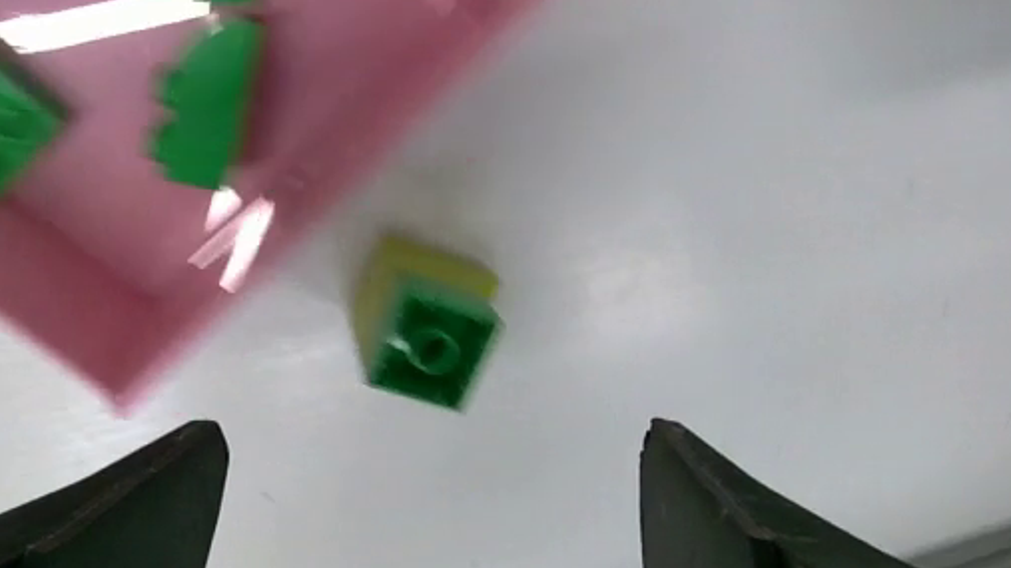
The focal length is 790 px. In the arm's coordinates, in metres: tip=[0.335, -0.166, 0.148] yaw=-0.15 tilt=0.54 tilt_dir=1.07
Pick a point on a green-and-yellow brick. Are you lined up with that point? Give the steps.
Green-and-yellow brick: pixel (425, 325)
Spot straight below the gripper: (341, 259)
Error right in the picture: about 0.020 m
Error up in the picture: about -0.005 m
Picture right, in the arm's axes = (cos(yaw), sin(yaw)) = (cos(-0.15), sin(-0.15)) = (0.989, -0.149)
Picture up, in the arm's axes = (-sin(yaw), cos(yaw)) = (0.149, 0.989)
Move = error right * picture right + error up * picture up = 0.020 * (0.989, -0.149) + (-0.005) * (0.149, 0.989) = (0.019, -0.008) m
Goal = tip + move = (0.335, -0.166) + (0.019, -0.008) = (0.354, -0.174) m
Distance to move = sqrt(0.019^2 + (-0.008)^2) = 0.021 m
Lined up (within 0.02 m)? 0.021 >= 0.02, so no
